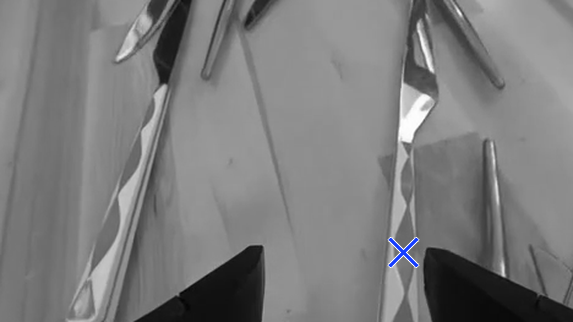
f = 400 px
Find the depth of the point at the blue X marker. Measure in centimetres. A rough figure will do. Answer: 14
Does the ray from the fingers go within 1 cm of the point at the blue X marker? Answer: No.
